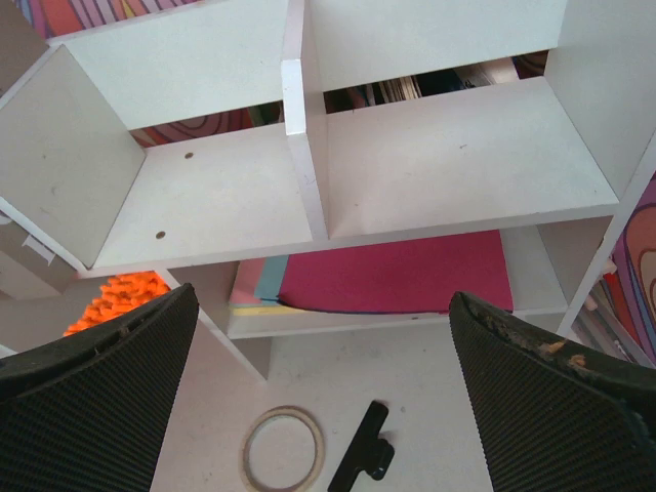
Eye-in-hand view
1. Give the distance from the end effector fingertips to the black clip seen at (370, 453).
roughly 321 mm
